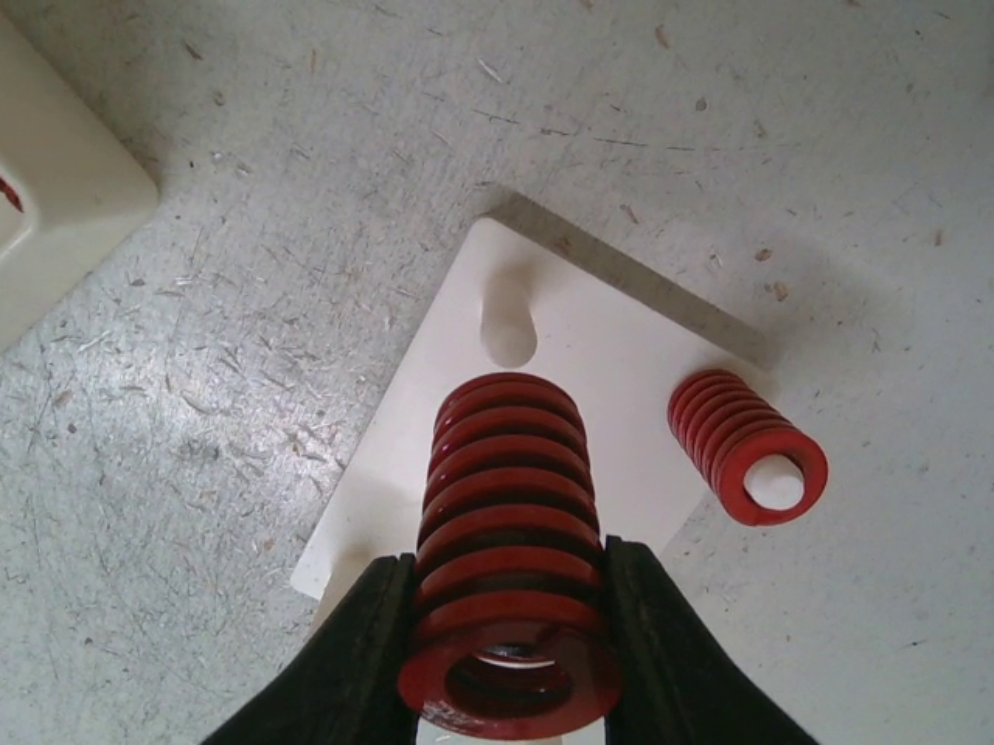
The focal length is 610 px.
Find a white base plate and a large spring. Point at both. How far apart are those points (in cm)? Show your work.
White base plate: pixel (618, 356), depth ≈ 21.5 cm
Large spring: pixel (513, 655), depth ≈ 8.0 cm
Difference in the image plane ≈ 6.0 cm
Depth difference = 21.5 - 8.0 = 13.5 cm
Distance = sqrt(difference in the image plane^2 + depth difference^2) = sqrt(6.0^2 + 13.5^2) = 14.8 cm
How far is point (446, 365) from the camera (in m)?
0.210
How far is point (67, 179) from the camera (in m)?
0.147
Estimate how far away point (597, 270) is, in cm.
20.9
